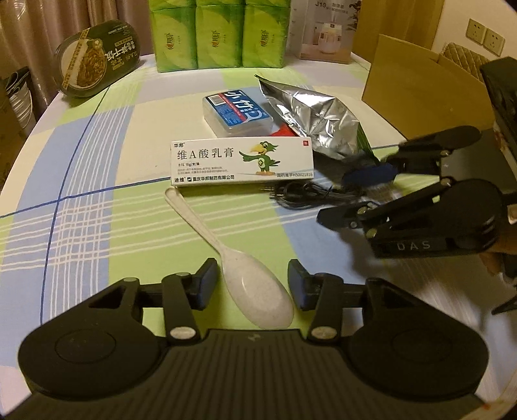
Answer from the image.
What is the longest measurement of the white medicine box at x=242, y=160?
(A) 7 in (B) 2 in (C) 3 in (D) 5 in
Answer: D
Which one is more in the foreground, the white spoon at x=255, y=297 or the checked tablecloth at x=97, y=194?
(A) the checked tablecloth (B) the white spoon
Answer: B
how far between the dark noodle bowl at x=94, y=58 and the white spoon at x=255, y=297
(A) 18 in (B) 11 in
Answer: A
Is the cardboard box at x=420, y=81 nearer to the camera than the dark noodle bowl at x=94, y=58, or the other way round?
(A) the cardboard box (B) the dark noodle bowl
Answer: A
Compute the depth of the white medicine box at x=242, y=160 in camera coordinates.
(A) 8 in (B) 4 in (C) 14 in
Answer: A
